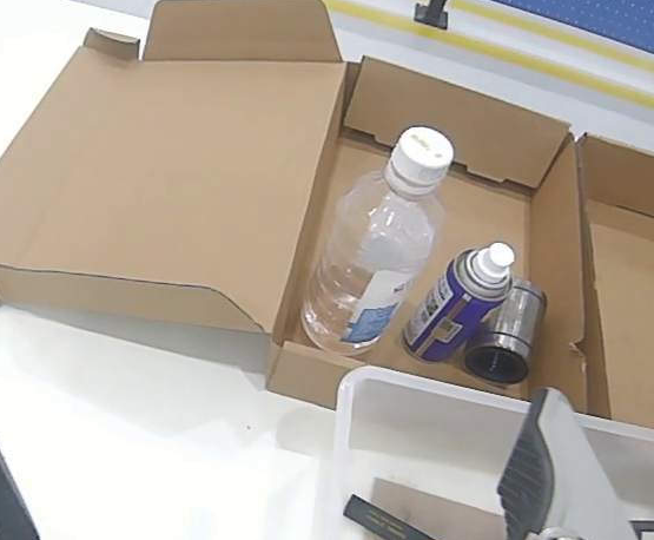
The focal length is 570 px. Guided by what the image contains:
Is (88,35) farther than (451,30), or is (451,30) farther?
(451,30)

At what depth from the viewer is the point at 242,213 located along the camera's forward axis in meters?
0.430

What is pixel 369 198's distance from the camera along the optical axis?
34.0 cm

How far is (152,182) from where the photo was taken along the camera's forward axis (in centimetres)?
45.9

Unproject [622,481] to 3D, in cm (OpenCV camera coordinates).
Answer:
(20.9, 14.8, 40.4)

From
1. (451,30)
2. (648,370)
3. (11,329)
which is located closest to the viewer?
(11,329)

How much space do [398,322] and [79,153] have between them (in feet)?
1.017

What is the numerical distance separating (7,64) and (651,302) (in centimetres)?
65.6

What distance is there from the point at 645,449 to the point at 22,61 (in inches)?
24.52

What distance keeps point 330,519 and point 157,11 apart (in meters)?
0.498

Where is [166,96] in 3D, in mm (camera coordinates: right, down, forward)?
(-148, -161, 537)

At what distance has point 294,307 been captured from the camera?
1.478ft

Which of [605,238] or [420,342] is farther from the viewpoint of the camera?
[605,238]

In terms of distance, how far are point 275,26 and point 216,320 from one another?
32.4 cm

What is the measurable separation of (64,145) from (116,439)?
276 millimetres

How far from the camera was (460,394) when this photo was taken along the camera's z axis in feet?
1.115

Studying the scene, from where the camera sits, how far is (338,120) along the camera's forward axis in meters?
0.570

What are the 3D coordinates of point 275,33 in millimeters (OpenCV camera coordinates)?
(-49, -216, 552)

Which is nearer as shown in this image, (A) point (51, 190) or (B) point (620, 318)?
(A) point (51, 190)

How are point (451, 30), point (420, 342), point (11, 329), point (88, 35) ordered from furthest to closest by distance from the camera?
point (451, 30) → point (88, 35) → point (420, 342) → point (11, 329)

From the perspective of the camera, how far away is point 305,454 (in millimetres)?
386

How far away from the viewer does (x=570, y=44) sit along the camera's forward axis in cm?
254.4

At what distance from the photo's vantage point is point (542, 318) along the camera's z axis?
461 mm
